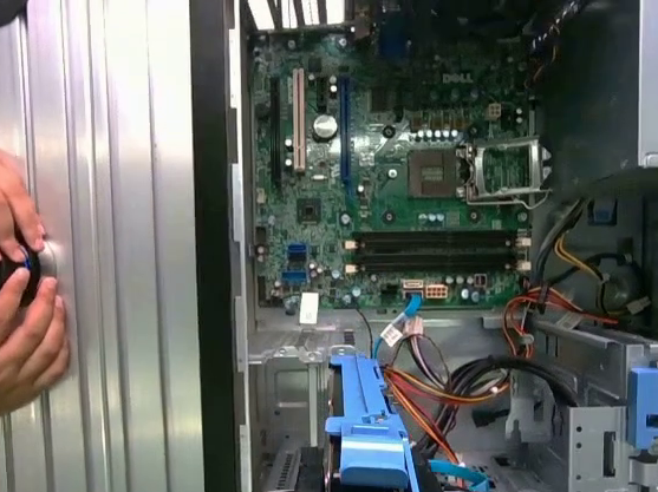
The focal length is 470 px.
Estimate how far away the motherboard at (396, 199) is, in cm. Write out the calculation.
Physical size ~ 22.8 cm
Endpoints: (396, 50), (396, 307)
Size in the image = 307 - 50 = 257 px
Depth = focal length * physical size / size in the image = 470 * 22.8 / 257 = 41.7 cm
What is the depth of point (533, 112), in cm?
41.0
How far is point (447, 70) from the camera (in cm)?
40.9
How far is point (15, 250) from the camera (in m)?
0.405
